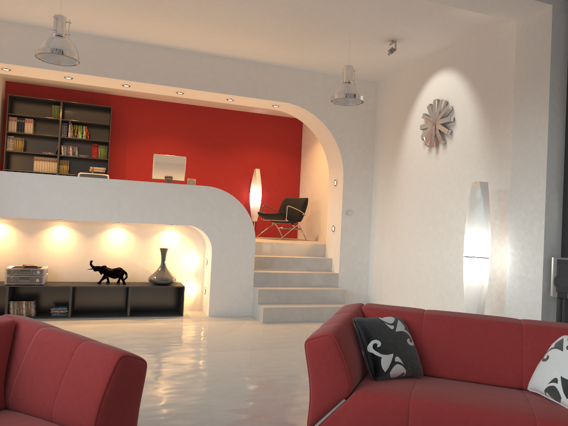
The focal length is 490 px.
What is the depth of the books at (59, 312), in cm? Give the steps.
Endpoints: (50, 312), (68, 312)
True span ~ 22.0 cm
Apparent span = 68 - 50 = 18 px
Depth = focal length * true span / apparent span = 490 * 22.0 / 18 = 598.9 cm
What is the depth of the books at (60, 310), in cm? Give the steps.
Endpoints: (50, 310), (68, 310)
True span ~ 21.8 cm
Apparent span = 68 - 50 = 18 px
Depth = focal length * true span / apparent span = 490 * 21.8 / 18 = 593.4 cm
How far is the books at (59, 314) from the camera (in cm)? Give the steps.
Endpoints: (51, 314), (68, 314)
True span ~ 21.1 cm
Apparent span = 68 - 51 = 17 px
Depth = focal length * true span / apparent span = 490 * 21.1 / 17 = 608.2 cm
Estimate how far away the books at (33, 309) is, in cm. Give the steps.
Endpoints: (34, 300), (34, 317)
True span ~ 20.2 cm
Apparent span = 317 - 300 = 17 px
Depth = focal length * true span / apparent span = 490 * 20.2 / 17 = 582.2 cm
